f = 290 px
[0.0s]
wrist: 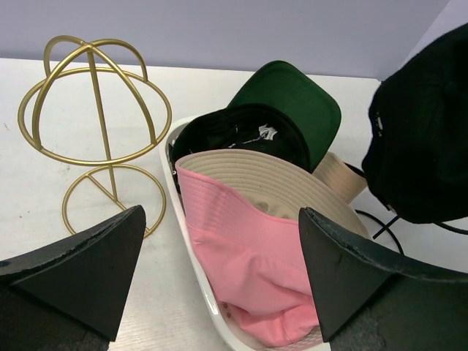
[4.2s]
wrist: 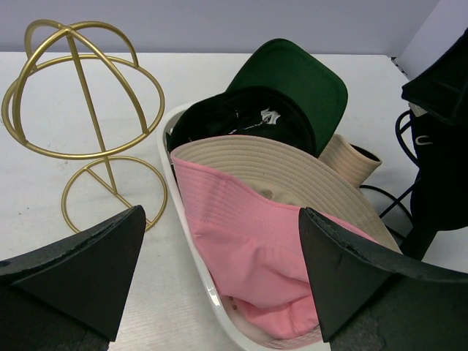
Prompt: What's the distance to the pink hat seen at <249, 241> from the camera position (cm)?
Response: I'd say 32 cm.

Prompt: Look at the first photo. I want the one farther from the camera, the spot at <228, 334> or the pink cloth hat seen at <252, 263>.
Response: The pink cloth hat seen at <252, 263> is the farther one.

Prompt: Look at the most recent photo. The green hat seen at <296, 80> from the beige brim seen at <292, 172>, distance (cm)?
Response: My estimate is 15 cm.

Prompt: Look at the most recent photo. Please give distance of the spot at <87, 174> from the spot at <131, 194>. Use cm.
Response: It's about 7 cm.

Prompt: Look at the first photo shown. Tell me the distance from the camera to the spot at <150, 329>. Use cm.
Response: About 34 cm.

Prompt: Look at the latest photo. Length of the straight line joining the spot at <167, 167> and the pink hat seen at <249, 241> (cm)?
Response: My estimate is 13 cm.

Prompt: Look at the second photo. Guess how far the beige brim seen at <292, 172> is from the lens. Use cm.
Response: Close to 37 cm.

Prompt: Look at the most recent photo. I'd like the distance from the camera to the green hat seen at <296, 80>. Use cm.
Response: It's 43 cm away.

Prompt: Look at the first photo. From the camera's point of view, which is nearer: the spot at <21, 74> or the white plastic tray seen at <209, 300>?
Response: The white plastic tray seen at <209, 300>, by the look of it.

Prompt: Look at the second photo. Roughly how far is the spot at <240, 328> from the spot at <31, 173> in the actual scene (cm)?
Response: They're about 36 cm apart.

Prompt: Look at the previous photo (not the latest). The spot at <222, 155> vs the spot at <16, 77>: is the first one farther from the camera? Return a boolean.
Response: false

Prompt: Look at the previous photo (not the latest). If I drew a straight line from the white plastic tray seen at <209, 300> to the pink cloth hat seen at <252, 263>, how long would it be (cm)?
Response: That's roughly 6 cm.

